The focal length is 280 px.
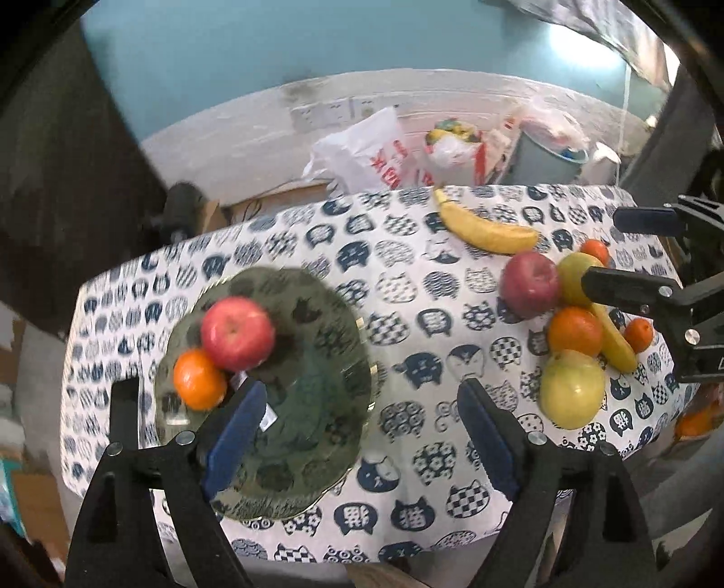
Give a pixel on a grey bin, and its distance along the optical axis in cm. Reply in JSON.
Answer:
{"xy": [548, 158], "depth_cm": 57.8}

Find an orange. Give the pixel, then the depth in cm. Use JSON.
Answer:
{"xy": [198, 380], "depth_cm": 22.5}

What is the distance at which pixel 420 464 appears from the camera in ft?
0.666

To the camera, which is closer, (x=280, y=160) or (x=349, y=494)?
(x=349, y=494)

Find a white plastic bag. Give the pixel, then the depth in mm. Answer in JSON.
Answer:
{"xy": [366, 153], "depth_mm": 633}

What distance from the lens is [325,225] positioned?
331 millimetres

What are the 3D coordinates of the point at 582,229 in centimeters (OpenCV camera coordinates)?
(35.1, -11.8, 32.2)

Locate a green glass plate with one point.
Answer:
(316,362)

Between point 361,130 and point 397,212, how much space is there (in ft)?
1.521

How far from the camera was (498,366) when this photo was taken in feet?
0.829

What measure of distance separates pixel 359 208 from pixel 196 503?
33.4 cm

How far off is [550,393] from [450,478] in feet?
0.379

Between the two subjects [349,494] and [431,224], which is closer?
[349,494]

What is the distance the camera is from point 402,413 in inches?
8.84

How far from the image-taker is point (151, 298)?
13.16 inches

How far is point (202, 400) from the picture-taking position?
224 mm

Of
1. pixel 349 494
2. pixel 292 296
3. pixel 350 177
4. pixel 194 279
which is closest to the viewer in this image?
pixel 349 494

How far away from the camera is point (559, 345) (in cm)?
22.9

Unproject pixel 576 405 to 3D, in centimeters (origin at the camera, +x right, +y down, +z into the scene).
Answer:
(18.4, 8.5, 17.2)

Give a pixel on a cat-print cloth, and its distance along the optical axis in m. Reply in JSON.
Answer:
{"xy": [407, 294], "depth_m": 0.282}

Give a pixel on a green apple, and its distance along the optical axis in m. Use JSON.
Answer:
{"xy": [572, 388], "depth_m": 0.177}

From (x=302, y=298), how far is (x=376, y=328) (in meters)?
0.095

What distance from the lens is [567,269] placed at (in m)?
0.238
